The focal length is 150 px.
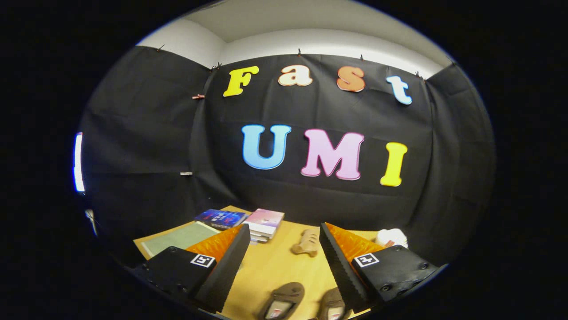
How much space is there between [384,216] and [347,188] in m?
0.382

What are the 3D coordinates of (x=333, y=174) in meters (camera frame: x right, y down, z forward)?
(0.273, 0.061, 0.852)

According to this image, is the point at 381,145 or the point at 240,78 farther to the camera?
the point at 240,78

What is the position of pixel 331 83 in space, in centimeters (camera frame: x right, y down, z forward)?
(28.8, -63.2, 80.1)

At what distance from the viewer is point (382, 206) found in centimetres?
78.9

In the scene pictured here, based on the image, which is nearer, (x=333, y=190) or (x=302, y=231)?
(x=302, y=231)

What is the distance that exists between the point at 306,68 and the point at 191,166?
4.205ft

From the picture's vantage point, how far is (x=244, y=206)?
1.081m

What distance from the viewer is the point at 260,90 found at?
0.911m

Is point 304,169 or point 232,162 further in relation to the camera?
point 232,162

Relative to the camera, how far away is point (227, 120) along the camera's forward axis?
0.994m

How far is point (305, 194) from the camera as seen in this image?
0.901 m

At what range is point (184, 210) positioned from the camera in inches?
35.68

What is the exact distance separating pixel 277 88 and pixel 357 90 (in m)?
0.552

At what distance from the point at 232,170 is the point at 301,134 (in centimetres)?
57.5

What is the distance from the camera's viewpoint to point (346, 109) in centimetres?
80.2

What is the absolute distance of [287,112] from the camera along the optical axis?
0.884 metres
